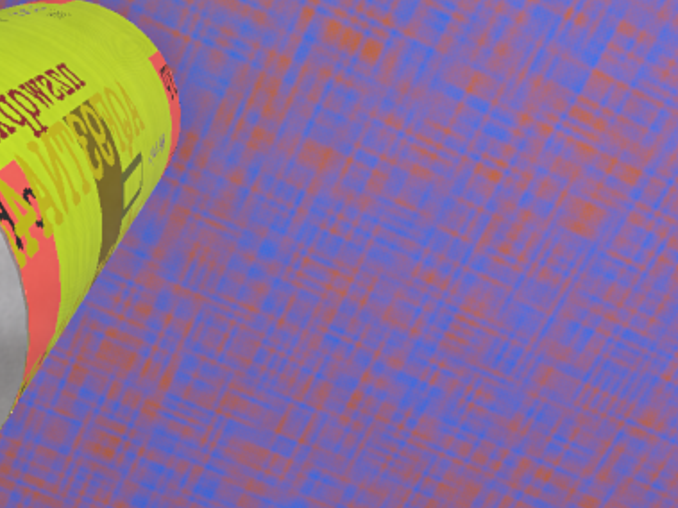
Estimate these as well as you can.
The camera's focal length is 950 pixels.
(1) What's the depth of pixel 551,169 in this frame, in centimeters?
Solution: Approx. 23.8 cm.
(2) Guess how far pixel 42,440 is from the lens. Use centimeters.
Solution: Approx. 26.0 cm.
(3) Pixel 144,469 is how far from the camera, in centimeters?
Solution: Approx. 26.4 cm.
(4) Is pixel 383,135 in excess of 60 cm from the lens?
Solution: No.
(5) What is the distance between the camera and pixel 482,117, in centimeters?
Solution: Approx. 23.3 cm.
(6) Please give distance of pixel 482,117 from pixel 144,469. Use centimeters.
Solution: Approx. 13.2 cm.
(7) How much distance lies between pixel 42,440 and pixel 551,169, point to point, in centimeters?
Solution: Approx. 15.4 cm.
